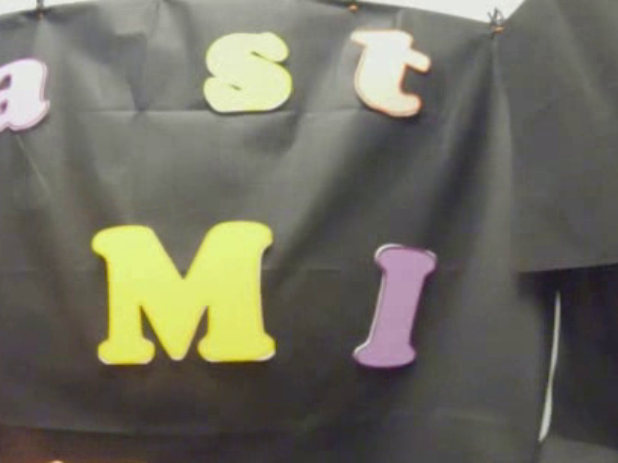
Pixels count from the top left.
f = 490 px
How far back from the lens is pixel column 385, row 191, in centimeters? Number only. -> 101.2
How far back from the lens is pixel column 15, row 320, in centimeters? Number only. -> 85.5
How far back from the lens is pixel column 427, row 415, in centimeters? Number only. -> 96.0
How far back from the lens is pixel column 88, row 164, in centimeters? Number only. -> 92.1
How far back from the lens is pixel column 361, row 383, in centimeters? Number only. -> 95.9
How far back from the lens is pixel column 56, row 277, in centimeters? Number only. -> 88.1
